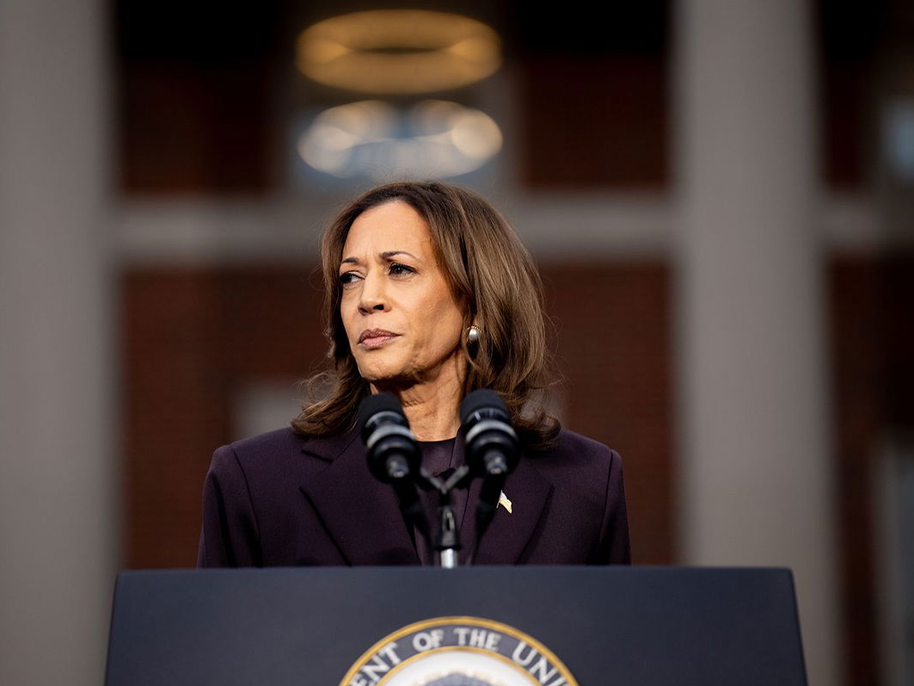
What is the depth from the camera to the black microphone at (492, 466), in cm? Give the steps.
Edges: (464, 398), (475, 559)
True span across the line of sight ≈ 24.6 cm
Span in pixels = √((475 − 464)² + (559 − 398)²) = 161 px
Focal length ≈ 2510 px
Depth = focal length × true span ÷ span in pixels = 2510 × 24.6 ÷ 161 = 383.5 cm
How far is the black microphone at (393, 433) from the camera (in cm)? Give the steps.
Edges: (376, 393), (399, 483)
True span across the line of sight ≈ 14.0 cm
Span in pixels = √((399 − 376)² + (483 − 393)²) = 93 px
Depth = focal length × true span ÷ span in pixels = 2510 × 14.0 ÷ 93 = 377.8 cm
